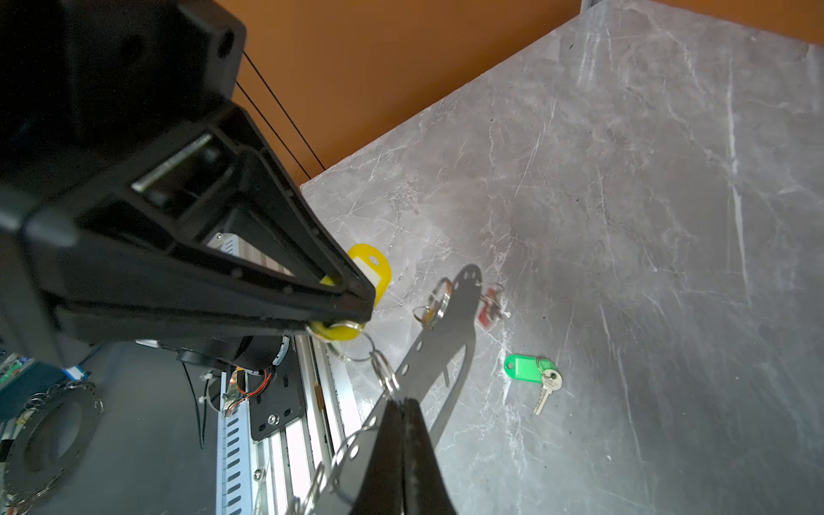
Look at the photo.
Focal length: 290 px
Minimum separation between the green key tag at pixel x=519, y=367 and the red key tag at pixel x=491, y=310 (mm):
35 mm
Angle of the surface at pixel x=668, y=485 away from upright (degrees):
90 deg
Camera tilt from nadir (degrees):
34 deg
